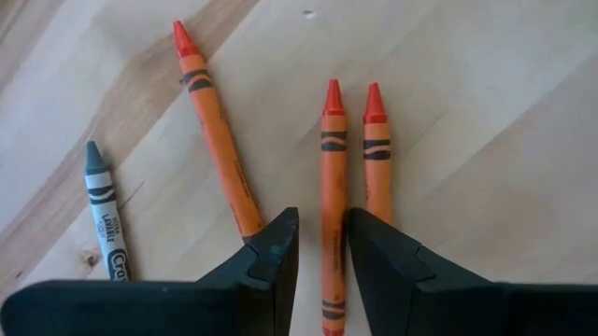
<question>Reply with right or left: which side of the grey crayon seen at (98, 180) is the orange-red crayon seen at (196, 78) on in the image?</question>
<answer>right</answer>
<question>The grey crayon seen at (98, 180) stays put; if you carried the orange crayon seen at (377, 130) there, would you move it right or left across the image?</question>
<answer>left</answer>
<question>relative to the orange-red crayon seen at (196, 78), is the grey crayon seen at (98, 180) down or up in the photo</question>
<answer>down</answer>
